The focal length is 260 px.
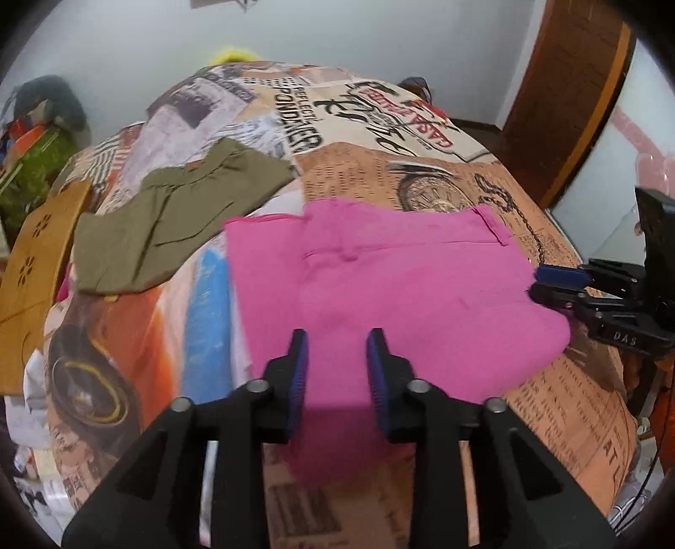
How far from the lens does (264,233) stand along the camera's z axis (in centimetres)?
17.9

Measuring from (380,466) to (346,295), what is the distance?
95 mm

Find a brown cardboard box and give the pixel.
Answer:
[34,262]

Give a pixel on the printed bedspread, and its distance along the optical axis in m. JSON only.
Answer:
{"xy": [422, 169], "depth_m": 0.283}

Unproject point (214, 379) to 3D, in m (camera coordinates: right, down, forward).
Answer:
(-0.071, 0.061, 0.127)

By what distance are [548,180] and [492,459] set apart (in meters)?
2.245

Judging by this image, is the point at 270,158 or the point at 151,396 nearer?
the point at 151,396

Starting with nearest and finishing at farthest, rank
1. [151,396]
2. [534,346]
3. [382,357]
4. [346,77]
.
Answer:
[382,357], [534,346], [151,396], [346,77]

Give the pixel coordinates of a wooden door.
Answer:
(570, 92)

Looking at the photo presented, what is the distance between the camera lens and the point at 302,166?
10.93 inches

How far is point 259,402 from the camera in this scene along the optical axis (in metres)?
0.069

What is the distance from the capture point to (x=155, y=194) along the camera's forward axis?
28.9 centimetres

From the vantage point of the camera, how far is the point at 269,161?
0.295 m

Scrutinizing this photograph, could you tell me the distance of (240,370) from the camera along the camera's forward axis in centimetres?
13.0

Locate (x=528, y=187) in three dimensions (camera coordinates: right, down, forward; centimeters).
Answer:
(132.2, -58.9, 138.1)

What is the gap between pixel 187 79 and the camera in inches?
17.06

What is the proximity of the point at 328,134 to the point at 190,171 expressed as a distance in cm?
22.1

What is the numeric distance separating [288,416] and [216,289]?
4.90 inches

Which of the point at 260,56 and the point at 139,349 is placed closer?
the point at 139,349

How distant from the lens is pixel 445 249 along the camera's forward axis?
18.4 cm
